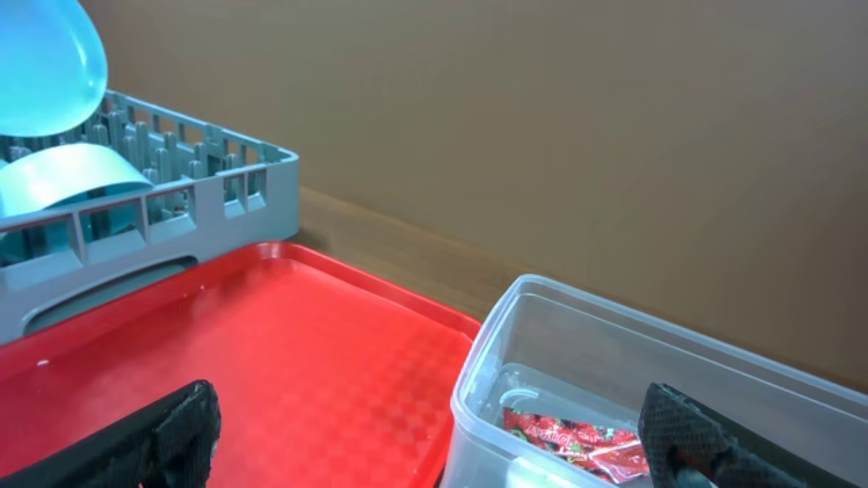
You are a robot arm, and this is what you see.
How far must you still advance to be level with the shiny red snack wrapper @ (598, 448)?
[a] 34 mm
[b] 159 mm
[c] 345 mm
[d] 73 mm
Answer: [b] 159 mm
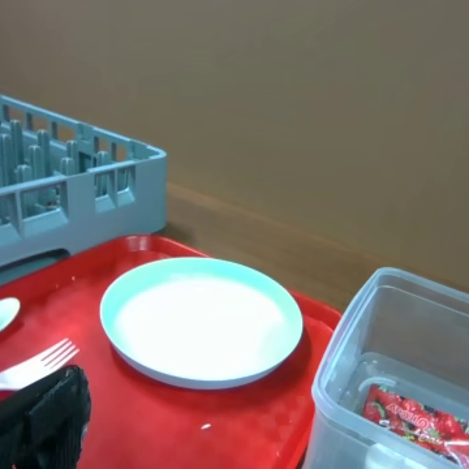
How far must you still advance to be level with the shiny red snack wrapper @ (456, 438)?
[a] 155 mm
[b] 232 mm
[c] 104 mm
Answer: [a] 155 mm
